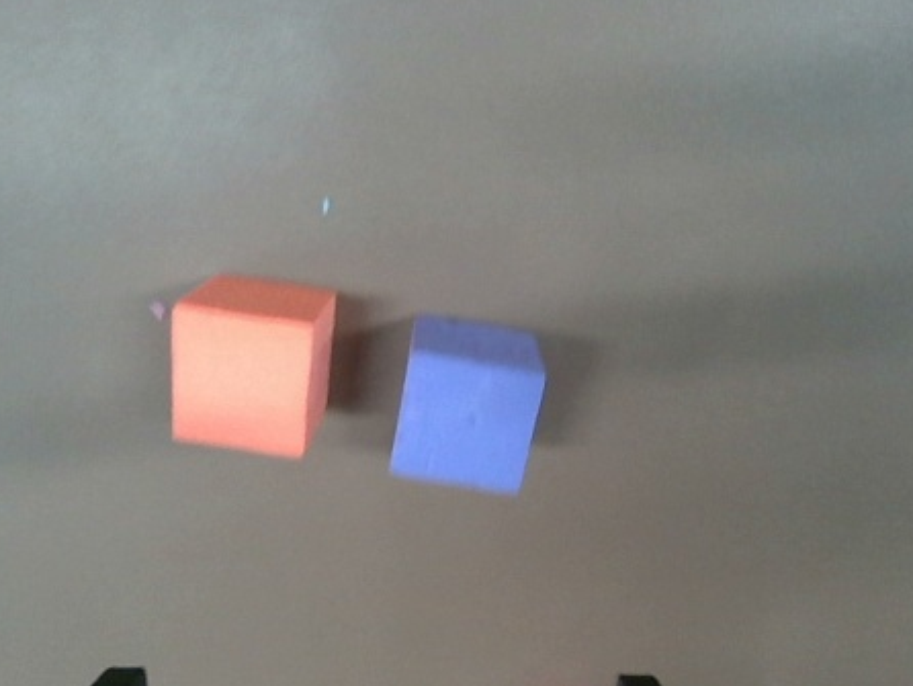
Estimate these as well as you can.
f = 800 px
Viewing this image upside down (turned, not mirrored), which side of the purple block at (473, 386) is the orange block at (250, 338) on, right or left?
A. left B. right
B
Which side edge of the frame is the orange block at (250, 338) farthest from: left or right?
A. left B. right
B
